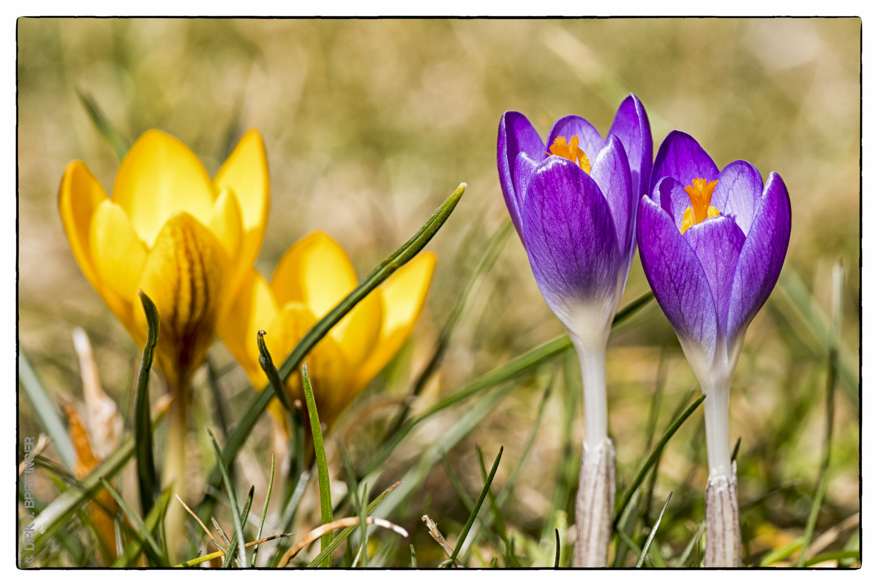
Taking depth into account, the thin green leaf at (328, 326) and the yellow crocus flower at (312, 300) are 1.4 in apart.
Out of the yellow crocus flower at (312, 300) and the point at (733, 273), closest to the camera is the point at (733, 273).
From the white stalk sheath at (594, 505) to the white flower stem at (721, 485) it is 0.9 in.
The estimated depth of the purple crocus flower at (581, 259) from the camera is 7.4 in.
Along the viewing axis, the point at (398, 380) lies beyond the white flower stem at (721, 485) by 6.7 in.
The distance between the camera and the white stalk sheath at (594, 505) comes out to 7.6 in.
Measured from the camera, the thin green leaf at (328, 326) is 8.2 in away.
